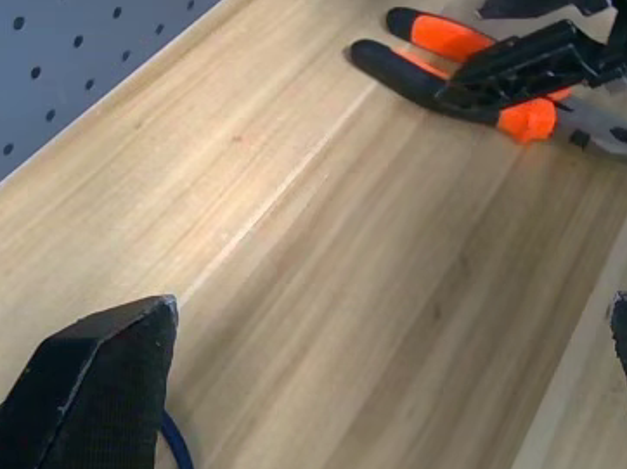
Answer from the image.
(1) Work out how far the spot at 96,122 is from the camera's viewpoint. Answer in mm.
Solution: 321
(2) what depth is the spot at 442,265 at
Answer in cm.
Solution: 29.1
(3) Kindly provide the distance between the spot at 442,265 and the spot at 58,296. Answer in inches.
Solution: 6.2
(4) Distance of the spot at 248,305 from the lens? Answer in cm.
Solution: 27.5
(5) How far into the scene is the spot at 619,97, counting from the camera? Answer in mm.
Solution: 359
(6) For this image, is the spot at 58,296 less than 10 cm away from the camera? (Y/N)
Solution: N
